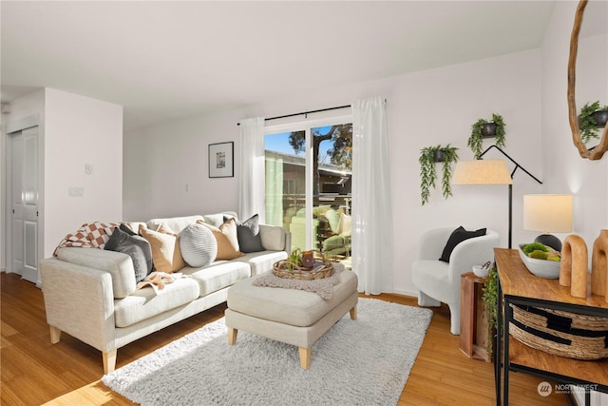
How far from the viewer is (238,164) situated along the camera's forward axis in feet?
15.9

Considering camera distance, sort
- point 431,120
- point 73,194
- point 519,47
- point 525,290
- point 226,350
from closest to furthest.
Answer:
point 525,290
point 226,350
point 519,47
point 431,120
point 73,194

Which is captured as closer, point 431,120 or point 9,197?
point 431,120

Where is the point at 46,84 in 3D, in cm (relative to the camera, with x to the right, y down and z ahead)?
(-311, -143, 373)

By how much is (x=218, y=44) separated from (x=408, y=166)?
235cm

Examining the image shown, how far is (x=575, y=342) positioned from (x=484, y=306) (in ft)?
3.82

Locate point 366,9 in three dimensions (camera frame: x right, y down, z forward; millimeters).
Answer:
(466, -1444, 2312)

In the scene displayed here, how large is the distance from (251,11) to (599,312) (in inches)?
103

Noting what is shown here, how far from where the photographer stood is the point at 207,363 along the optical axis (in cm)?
207

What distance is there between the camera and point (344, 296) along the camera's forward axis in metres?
2.42

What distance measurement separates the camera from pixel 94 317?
6.52ft

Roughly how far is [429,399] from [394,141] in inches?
104

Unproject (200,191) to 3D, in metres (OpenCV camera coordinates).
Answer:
(-1.77, -0.20, 5.32)

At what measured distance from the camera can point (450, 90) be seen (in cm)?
331

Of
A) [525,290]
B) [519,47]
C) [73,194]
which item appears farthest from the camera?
[73,194]

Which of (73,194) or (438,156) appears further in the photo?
(73,194)

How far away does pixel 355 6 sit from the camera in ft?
7.45

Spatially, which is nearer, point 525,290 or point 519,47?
point 525,290

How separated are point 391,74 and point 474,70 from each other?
842mm

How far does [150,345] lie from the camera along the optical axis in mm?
2365

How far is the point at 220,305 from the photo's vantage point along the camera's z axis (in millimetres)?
3246

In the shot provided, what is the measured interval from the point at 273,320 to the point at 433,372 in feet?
3.61

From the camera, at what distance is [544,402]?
172 cm
